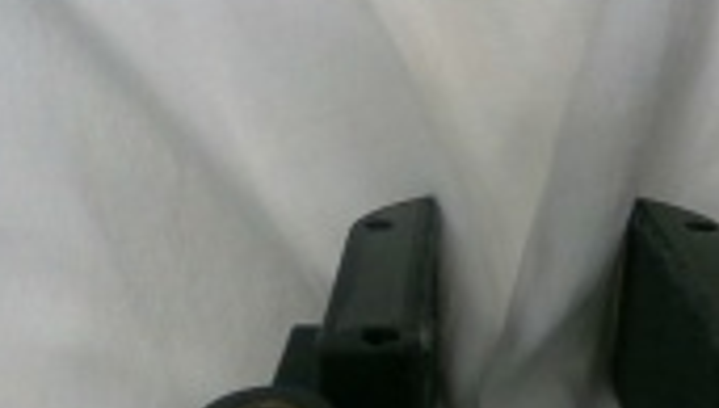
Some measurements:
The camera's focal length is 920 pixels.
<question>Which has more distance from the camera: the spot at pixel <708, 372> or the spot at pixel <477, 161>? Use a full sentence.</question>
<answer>When the spot at pixel <477, 161> and the spot at pixel <708, 372> are compared by camera distance, the farther is the spot at pixel <477, 161>.</answer>
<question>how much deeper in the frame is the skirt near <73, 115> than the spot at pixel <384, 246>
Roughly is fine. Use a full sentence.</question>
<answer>The skirt near <73, 115> sits deeper in the scene than the spot at pixel <384, 246>, by 36 millimetres.</answer>
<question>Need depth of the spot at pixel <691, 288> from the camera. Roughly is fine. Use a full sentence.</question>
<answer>In this image, the depth of the spot at pixel <691, 288> is roughly 79 millimetres.</answer>
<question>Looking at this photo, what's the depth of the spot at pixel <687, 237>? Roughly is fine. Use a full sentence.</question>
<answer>Measured from the camera, the spot at pixel <687, 237> is 88 millimetres away.</answer>
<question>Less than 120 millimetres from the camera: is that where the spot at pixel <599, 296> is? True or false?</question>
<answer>True</answer>
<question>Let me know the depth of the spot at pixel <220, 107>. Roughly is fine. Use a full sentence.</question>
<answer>The estimated depth of the spot at pixel <220, 107> from the camera is 124 millimetres.</answer>
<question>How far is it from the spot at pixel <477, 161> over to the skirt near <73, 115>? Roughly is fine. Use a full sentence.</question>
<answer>The distance separating the spot at pixel <477, 161> and the skirt near <73, 115> is roughly 55 millimetres.</answer>
